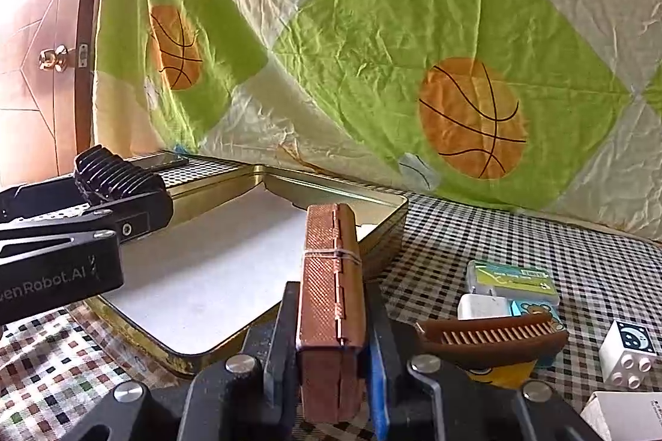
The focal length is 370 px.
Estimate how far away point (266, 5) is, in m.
0.51
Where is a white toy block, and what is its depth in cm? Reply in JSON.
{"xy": [628, 351], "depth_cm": 16.3}
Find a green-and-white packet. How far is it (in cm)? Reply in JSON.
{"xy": [511, 279], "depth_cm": 26.6}
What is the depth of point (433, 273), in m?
0.32
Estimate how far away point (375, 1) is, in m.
0.45
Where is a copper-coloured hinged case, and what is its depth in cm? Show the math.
Location: (331, 300)
Edge pixels: (299, 313), (365, 313)
Span in the image = 365 - 299 = 66 px
True span ≈ 1.7 cm
Depth = focal length · true span / span in the image = 370 · 1.7 / 66 = 9.5 cm
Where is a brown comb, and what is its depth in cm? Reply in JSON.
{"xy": [493, 339], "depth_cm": 16.8}
